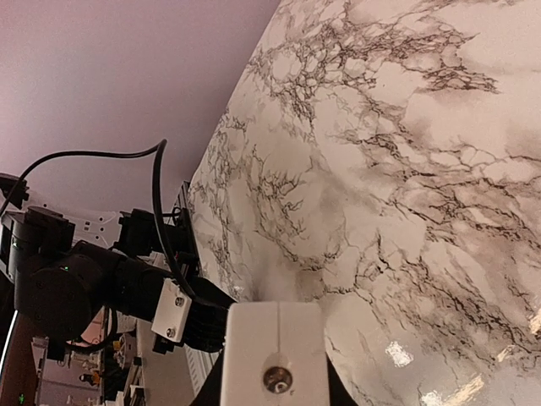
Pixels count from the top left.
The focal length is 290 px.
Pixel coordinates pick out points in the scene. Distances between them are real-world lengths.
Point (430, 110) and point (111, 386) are 349.4 centimetres apart.
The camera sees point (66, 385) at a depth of 242.7 centimetres.
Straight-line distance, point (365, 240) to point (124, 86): 62.1 centimetres.
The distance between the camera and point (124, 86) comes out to 58.6 centimetres.
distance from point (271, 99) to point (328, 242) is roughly 27.0 centimetres
